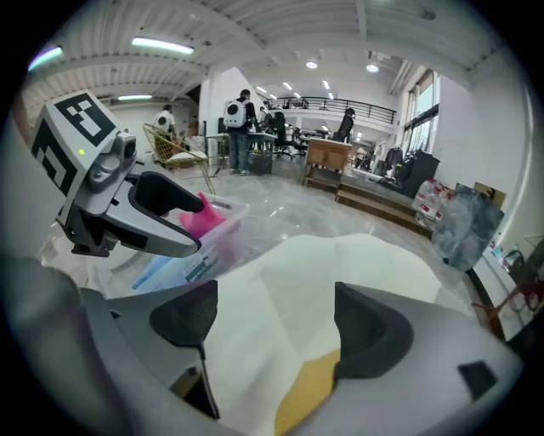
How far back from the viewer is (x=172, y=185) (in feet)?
0.466

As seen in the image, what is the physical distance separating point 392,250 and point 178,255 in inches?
23.75

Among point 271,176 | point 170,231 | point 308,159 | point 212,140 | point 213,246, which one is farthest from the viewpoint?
point 212,140

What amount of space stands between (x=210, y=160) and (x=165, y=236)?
3531 millimetres

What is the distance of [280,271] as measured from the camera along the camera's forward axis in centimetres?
30.6

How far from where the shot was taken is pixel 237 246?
577mm

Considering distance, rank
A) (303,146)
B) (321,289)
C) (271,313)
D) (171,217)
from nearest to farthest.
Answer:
(271,313), (321,289), (171,217), (303,146)

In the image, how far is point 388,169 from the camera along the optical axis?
4.648 meters

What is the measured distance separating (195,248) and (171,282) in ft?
0.887

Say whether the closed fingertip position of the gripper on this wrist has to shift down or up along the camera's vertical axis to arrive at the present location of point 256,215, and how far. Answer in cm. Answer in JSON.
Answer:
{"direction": "up", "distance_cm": 7.8}

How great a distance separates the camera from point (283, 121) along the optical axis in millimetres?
2568

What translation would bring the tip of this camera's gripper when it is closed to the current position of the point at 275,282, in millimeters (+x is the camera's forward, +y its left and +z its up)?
(179, -7, -99)

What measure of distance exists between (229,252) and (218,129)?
3.635 meters

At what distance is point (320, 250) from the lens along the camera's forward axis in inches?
14.74

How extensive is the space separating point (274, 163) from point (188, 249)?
264.7 centimetres

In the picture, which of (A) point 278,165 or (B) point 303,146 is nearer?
(A) point 278,165

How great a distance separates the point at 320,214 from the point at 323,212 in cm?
6.1

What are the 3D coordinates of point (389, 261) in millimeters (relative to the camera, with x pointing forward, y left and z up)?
(351, -400, -154)

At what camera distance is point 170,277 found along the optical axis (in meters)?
0.255

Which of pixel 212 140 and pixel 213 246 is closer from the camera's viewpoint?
pixel 213 246

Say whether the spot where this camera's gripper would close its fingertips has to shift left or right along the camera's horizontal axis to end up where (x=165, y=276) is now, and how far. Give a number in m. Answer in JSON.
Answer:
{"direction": "left", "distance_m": 0.266}

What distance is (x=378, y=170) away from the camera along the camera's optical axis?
5321 mm

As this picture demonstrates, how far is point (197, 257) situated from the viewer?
340mm

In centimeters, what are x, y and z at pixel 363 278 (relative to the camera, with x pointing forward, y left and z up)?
(32.6, -26.7, -18.6)

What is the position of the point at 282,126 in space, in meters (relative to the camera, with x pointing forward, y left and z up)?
(2.637, -0.156, 2.142)

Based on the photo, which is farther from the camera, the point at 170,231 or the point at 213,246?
the point at 213,246

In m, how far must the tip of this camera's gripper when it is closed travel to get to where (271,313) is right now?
0.193
